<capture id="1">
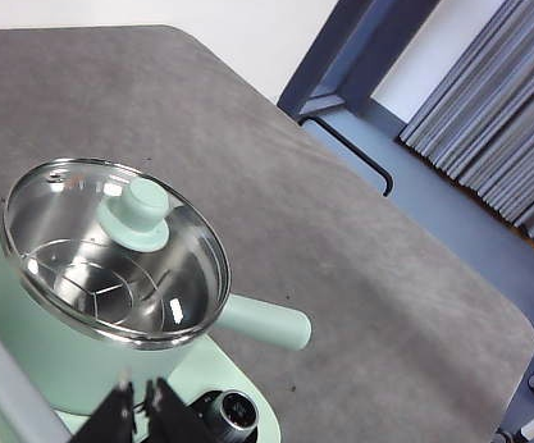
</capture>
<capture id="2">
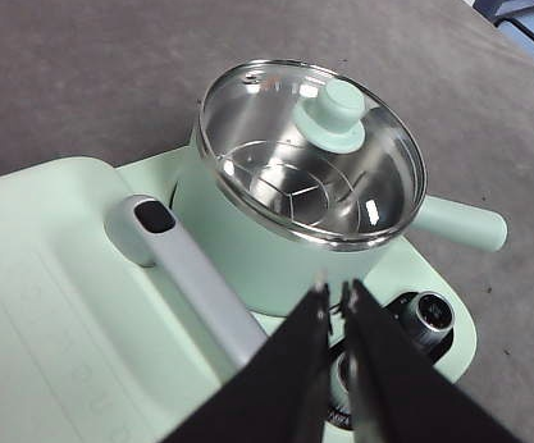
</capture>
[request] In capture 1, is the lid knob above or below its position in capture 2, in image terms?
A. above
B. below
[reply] B. below
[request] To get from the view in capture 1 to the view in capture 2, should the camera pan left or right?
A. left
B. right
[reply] A. left
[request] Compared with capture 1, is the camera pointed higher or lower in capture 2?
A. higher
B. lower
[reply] B. lower
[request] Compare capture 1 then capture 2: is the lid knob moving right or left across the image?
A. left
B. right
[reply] B. right
